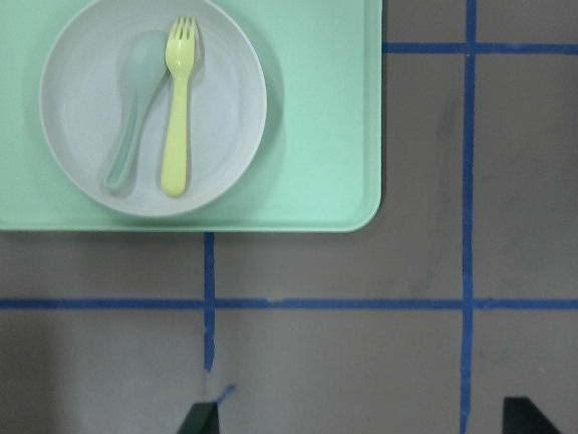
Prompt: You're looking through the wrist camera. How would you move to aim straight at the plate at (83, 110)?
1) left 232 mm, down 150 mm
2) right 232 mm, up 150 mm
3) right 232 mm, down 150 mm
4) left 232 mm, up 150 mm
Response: 4) left 232 mm, up 150 mm

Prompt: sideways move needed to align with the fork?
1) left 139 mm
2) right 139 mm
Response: 1) left 139 mm

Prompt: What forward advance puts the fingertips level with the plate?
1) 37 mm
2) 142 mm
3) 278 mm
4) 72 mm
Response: 3) 278 mm

